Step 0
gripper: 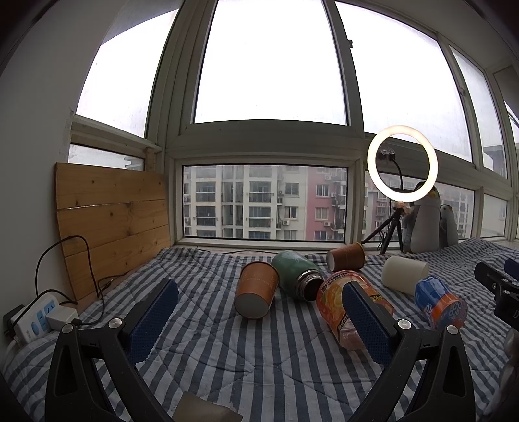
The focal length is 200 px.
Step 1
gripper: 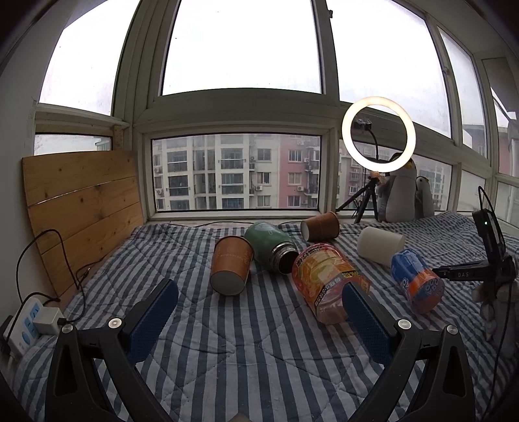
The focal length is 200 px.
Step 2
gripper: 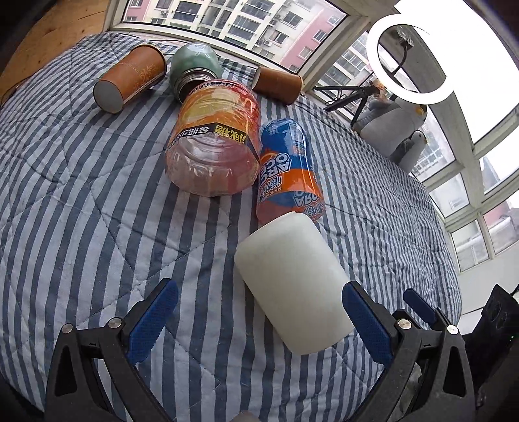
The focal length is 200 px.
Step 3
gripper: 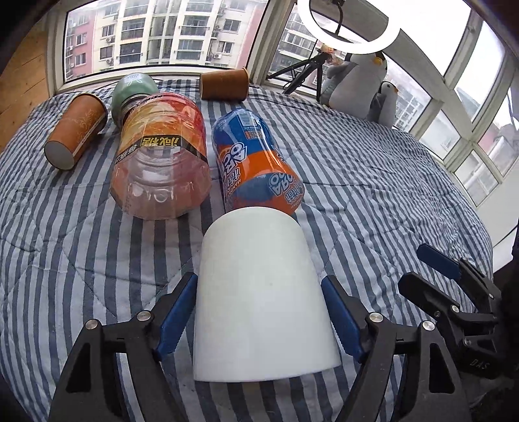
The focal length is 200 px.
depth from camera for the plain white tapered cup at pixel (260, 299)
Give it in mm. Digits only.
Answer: 78
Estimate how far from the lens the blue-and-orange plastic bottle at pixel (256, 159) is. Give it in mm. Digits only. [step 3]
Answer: 146
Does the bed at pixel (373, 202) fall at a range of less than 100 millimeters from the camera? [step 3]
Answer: no
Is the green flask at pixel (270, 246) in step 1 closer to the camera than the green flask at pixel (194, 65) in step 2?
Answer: no
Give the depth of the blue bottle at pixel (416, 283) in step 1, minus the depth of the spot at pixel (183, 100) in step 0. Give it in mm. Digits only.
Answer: -423
